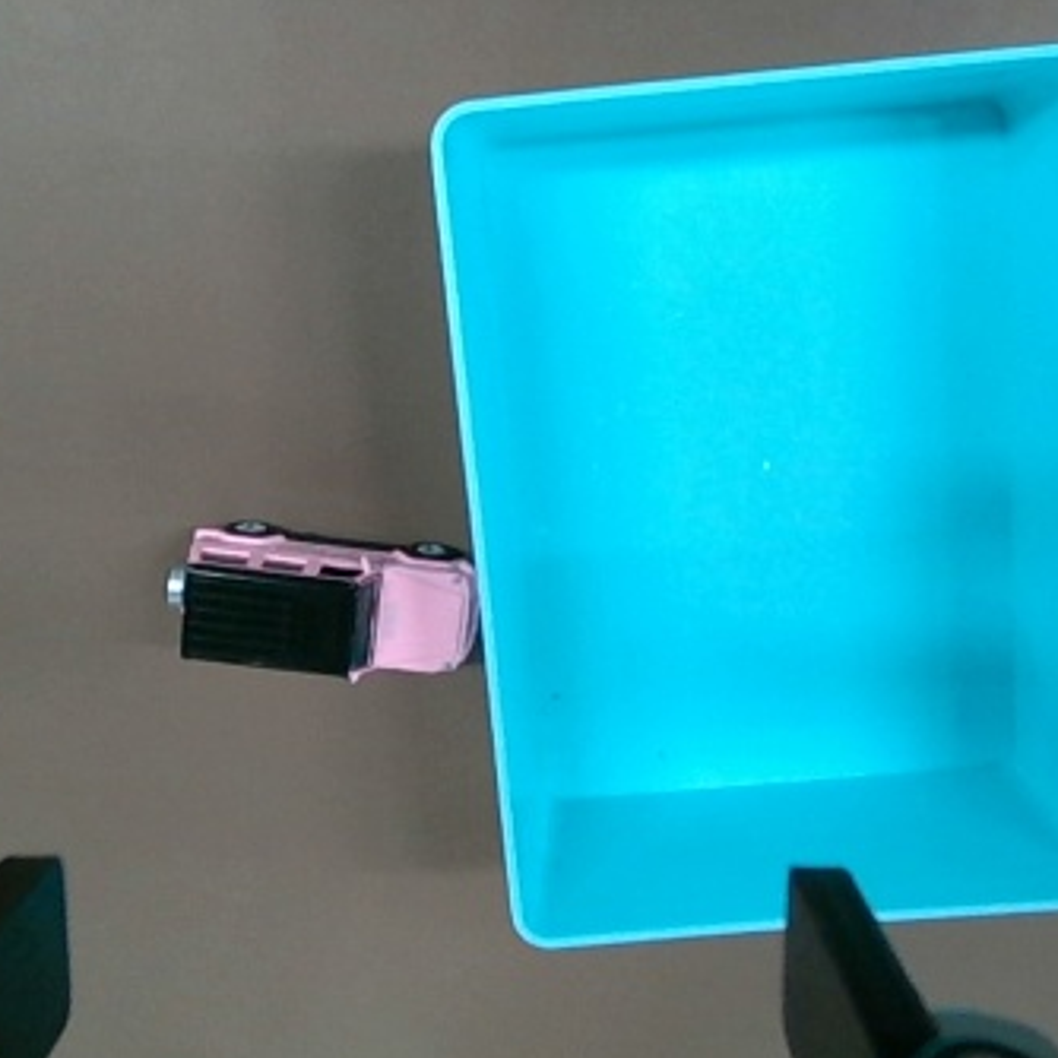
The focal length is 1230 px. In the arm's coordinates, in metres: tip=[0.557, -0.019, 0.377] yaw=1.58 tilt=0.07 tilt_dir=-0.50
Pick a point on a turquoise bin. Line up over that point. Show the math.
Turquoise bin: pixel (803, 327)
Spot straight below the gripper: (513, 426)
Offset right in the image: about 0.125 m
Offset up in the image: about 0.042 m
Image right, in the arm's axes = (cos(yaw), sin(yaw)) = (cos(1.58), sin(1.58)) = (-0.009, 1.000)
Image up, in the arm's axes = (-sin(yaw), cos(yaw)) = (-1.000, -0.009)
Move = offset right * image right + offset up * image up = 0.125 * (-0.009, 1.000) + 0.042 * (-1.000, -0.009) = (-0.043, 0.125) m
New position = tip + move = (0.557, -0.019) + (-0.043, 0.125) = (0.514, 0.106) m
Distance to move = sqrt((-0.043)^2 + 0.125^2) = 0.132 m
Lined up before the move (within 0.02 m)? 0.132 >= 0.02, so no
